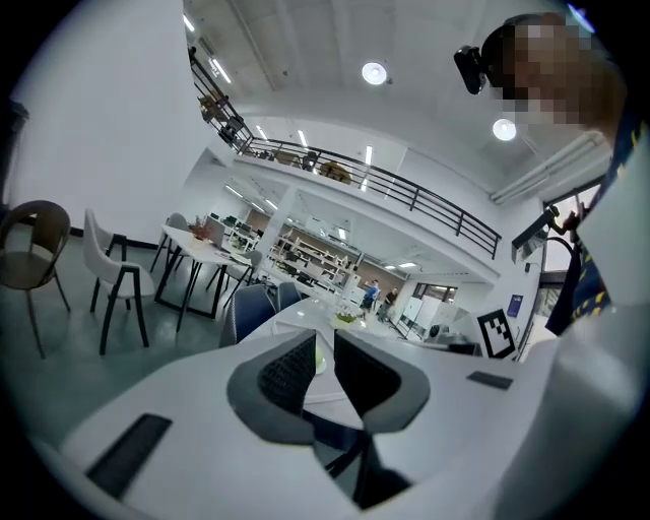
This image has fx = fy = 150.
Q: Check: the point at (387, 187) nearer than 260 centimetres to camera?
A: nope
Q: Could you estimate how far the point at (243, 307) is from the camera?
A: That's 63 centimetres.
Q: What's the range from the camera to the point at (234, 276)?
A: Close to 188 centimetres.
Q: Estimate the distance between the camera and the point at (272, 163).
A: Approximately 356 centimetres.
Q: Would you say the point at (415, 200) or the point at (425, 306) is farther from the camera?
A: The point at (425, 306), by depth.
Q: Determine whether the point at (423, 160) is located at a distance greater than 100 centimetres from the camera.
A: yep
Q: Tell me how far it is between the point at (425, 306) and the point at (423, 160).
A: I'd say 477 centimetres.
